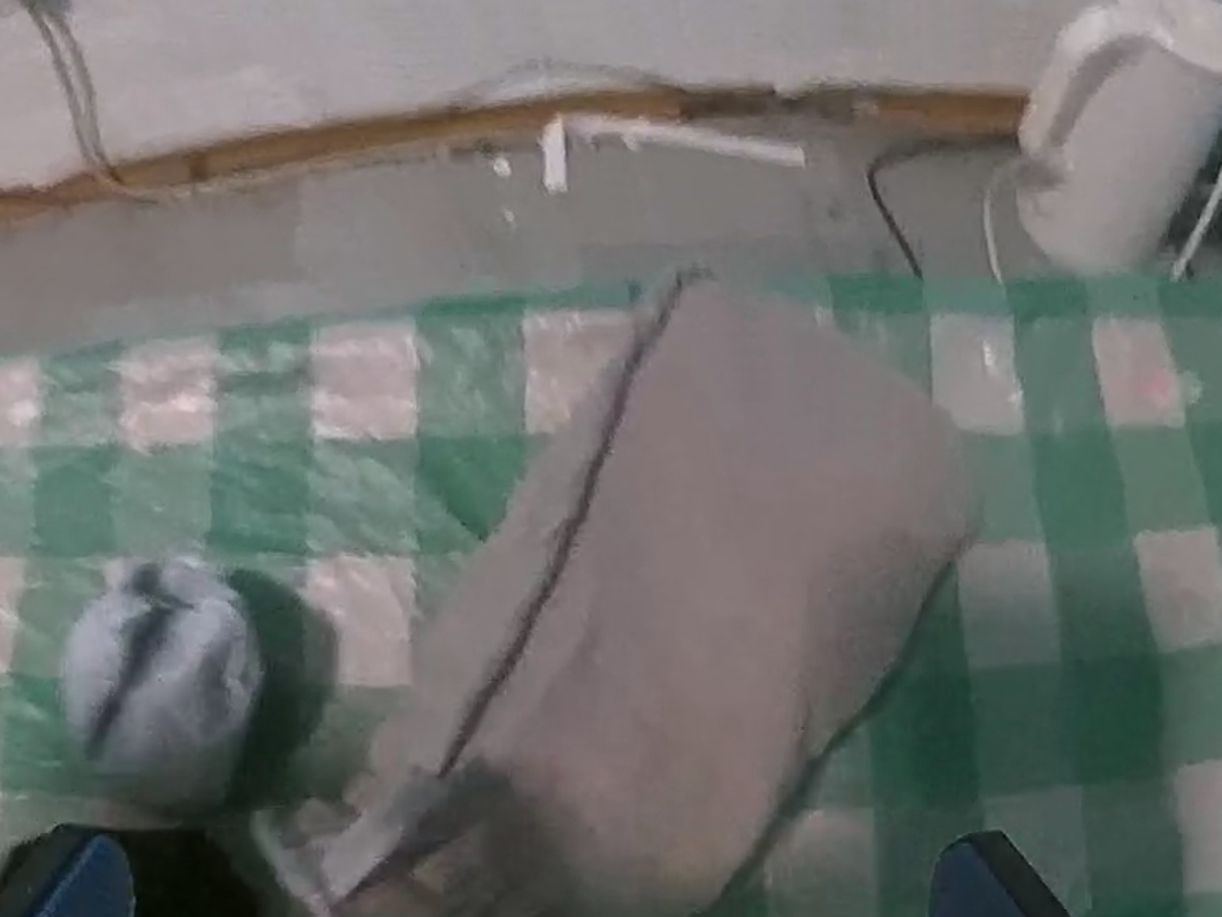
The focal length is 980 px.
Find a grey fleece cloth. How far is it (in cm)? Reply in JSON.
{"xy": [724, 551], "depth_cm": 23.7}
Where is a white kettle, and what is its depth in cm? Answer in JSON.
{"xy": [1137, 87], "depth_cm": 55.5}
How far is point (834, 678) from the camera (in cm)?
23.3
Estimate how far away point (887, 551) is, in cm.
23.7
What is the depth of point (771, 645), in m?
0.230
